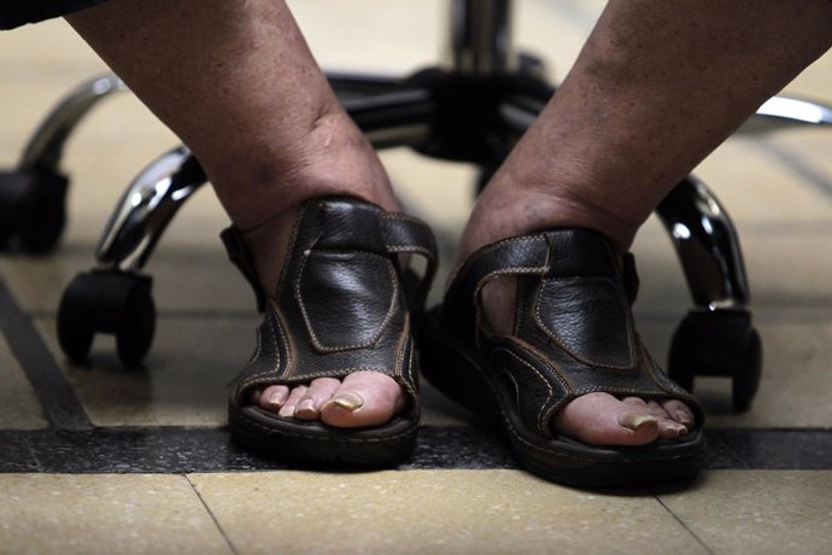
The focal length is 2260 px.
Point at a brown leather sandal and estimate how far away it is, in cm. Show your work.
Position in the image: (556, 355)
Opposite edges: (469, 258), (662, 478)
Size in pixels = sqrt((662 - 469)**2 + (478 - 258)**2) = 293 px
Actual size ~ 17.6 cm
Distance = focal length * actual size / size in pixels = 2260 * 17.6 / 293 = 135.8 cm
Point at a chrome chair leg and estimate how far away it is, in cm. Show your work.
Position in the image: (123, 263)
Opposite edges: (82, 360), (181, 147)
Size in pixels = sqrt((181 - 82)**2 + (360 - 147)**2) = 235 px
Actual size ~ 15.6 cm
Distance = focal length * actual size / size in pixels = 2260 * 15.6 / 235 = 150.0 cm
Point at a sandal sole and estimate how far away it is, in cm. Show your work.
Position in the image: (550, 450)
Opposite edges: (422, 366), (687, 479)
Size in pixels = sqrt((687 - 422)**2 + (479 - 366)**2) = 288 px
Actual size ~ 16.8 cm
Distance = focal length * actual size / size in pixels = 2260 * 16.8 / 288 = 131.8 cm
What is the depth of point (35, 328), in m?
1.589
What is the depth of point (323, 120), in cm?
141.4
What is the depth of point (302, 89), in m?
1.395
